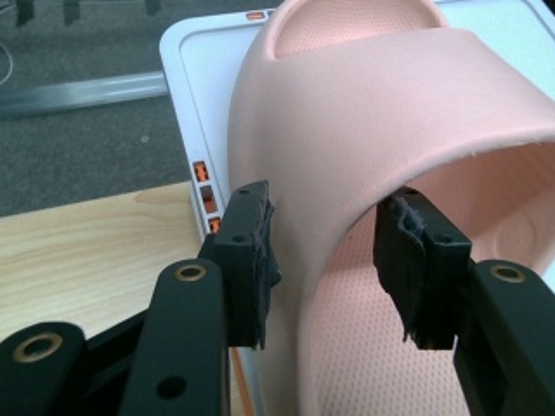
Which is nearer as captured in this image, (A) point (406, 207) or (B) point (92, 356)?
(B) point (92, 356)

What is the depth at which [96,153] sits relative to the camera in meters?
1.05

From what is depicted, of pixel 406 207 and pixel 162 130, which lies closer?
pixel 406 207

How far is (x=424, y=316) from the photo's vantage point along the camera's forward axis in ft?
0.26

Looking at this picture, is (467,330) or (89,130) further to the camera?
(89,130)

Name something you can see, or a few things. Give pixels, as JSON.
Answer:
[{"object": "pink slipper", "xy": [429, 174]}]

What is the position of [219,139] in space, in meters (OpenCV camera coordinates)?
(-0.027, -0.032, 0.178)

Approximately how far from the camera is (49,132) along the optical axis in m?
1.06

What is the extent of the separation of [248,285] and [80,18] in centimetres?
144.9

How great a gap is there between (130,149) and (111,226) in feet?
2.67

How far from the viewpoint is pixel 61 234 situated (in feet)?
1.03

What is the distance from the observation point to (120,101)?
112.3 centimetres

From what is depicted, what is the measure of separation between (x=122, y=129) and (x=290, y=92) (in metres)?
1.06

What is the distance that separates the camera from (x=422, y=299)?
79 millimetres

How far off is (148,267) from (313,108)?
0.748 feet

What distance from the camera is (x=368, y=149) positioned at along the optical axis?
4.43 inches

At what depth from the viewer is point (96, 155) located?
1046 mm

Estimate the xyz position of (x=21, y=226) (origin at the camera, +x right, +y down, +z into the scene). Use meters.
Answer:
(-0.210, 0.015, 0.312)
